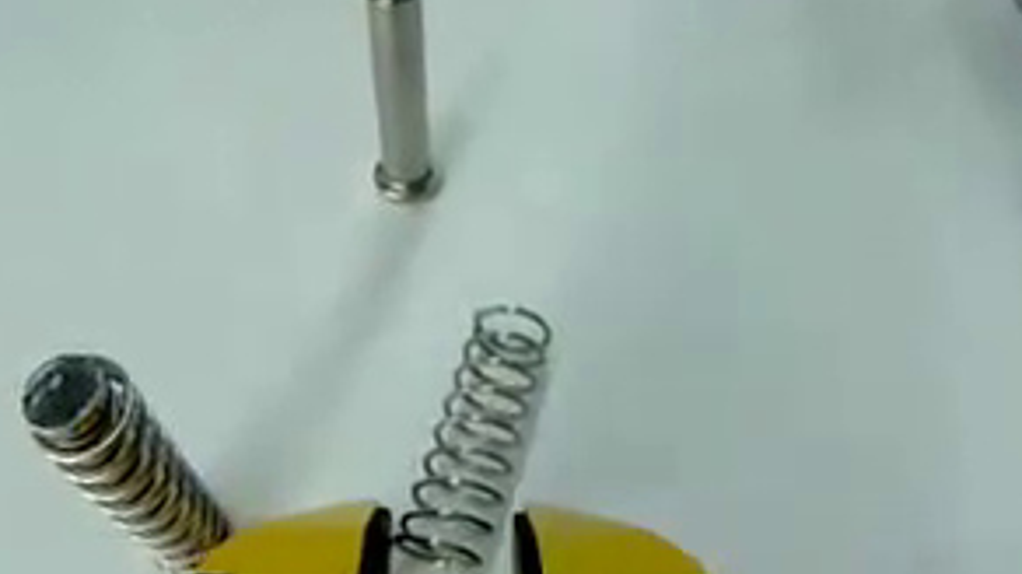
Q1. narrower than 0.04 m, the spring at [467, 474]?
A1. Yes

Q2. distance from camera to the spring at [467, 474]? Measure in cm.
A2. Depth: 13.1 cm.

